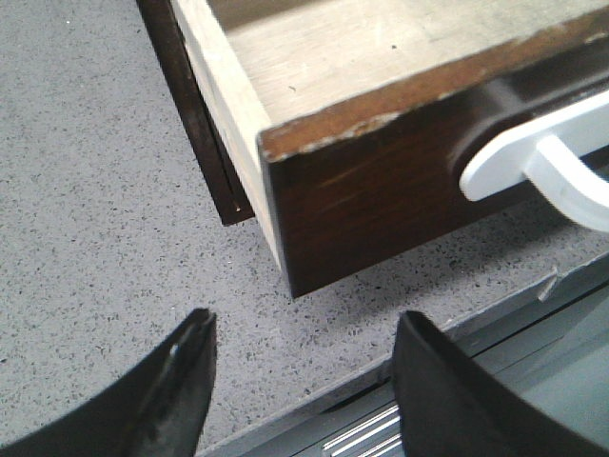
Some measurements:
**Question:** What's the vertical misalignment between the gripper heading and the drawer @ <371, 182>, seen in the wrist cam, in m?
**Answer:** Up: 0.036 meters

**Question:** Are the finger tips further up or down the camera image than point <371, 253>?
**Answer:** Down

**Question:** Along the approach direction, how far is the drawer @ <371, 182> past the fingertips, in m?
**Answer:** Approx. 0.016 meters

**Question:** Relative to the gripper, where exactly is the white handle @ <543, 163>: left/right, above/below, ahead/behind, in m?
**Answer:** Right: 0.069 meters, up: 0.037 meters, forward: 0.032 meters

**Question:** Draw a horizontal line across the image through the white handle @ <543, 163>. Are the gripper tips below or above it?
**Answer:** Below

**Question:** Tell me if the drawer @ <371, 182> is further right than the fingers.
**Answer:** Yes

